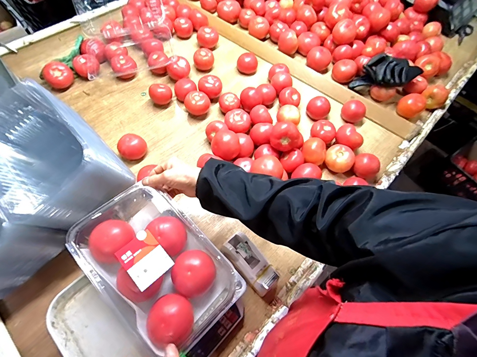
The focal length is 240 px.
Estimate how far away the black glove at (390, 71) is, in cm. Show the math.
Opposite edges: (355, 77), (421, 74)
Actual span ≈ 21.4 cm
Span in pixels = sqrt((421 - 355)^2 + (77 - 74)^2) = 66 px
Depth = focal length * actual span / span in pixels = 240 * 21.4 / 66 = 77.8 cm
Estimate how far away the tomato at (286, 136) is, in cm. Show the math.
Opposite edges: (269, 136), (300, 136)
Actual span ≈ 8.2 cm
Span in pixels = 300 - 269 = 31 px
Depth = focal length * actual span / span in pixels = 240 * 8.2 / 31 = 63.5 cm
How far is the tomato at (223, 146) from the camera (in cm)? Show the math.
Opposite edges: (226, 128), (226, 160)
Actual span ≈ 8.4 cm
Span in pixels = 160 - 128 = 32 px
Depth = focal length * actual span / span in pixels = 240 * 8.4 / 32 = 63.0 cm
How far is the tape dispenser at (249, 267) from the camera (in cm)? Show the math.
Opposite edges: (228, 239), (275, 294)
Actual span ≈ 16.0 cm
Span in pixels = sqrt((275 - 228)^2 + (294 - 239)^2) = 72 px
Depth = focal length * actual span / span in pixels = 240 * 16.0 / 72 = 53.3 cm
